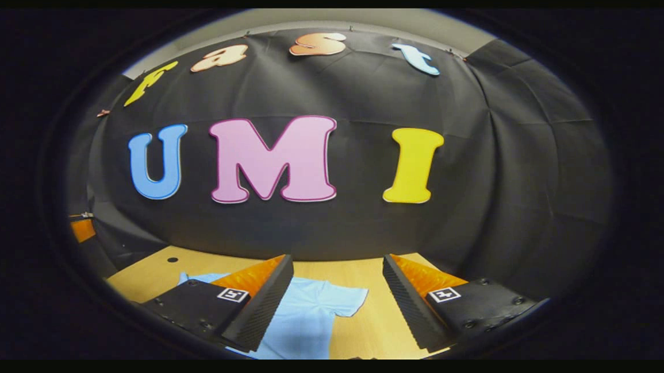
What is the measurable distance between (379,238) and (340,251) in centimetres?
17.8

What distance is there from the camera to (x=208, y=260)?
64.3 centimetres

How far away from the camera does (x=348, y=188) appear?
667mm

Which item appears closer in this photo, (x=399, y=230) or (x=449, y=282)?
(x=449, y=282)

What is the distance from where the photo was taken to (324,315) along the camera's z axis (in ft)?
1.311

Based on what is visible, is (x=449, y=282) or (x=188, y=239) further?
(x=188, y=239)

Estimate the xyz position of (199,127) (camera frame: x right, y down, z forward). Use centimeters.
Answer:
(-49.6, -24.6, 51.6)

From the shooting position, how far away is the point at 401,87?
615 millimetres

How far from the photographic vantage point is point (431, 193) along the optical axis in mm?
730

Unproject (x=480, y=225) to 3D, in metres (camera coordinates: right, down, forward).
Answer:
(0.926, 0.283, 0.840)

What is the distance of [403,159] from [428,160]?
125 millimetres

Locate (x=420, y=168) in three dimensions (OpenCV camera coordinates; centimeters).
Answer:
(36.2, -8.1, 68.4)

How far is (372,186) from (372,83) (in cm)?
46.2

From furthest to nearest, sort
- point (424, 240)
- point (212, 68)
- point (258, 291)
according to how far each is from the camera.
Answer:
1. point (424, 240)
2. point (212, 68)
3. point (258, 291)

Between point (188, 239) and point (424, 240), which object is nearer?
point (188, 239)

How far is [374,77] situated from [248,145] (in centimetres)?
56.0

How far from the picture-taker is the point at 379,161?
0.662 metres

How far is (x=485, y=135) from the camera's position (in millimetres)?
733

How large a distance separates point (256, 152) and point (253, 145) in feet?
0.099

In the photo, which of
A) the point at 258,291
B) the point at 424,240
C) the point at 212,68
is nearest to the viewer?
the point at 258,291

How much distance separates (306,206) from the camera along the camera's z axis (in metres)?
0.660

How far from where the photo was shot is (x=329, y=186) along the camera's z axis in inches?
25.68

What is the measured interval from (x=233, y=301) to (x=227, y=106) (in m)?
0.713
